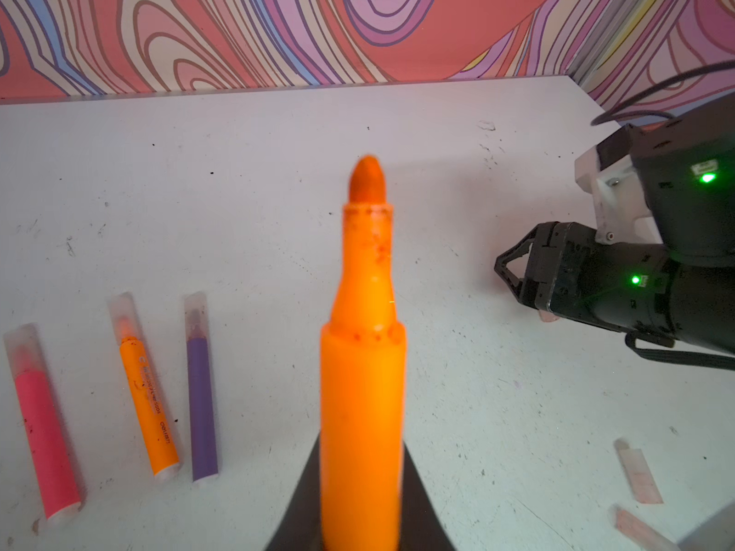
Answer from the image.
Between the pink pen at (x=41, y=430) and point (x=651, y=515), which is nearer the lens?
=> the pink pen at (x=41, y=430)
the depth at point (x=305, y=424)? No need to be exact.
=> 0.24 metres
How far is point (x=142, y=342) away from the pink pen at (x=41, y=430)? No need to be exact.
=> 0.07 metres
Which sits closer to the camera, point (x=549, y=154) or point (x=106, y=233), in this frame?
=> point (x=106, y=233)
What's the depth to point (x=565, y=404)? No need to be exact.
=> 0.29 metres
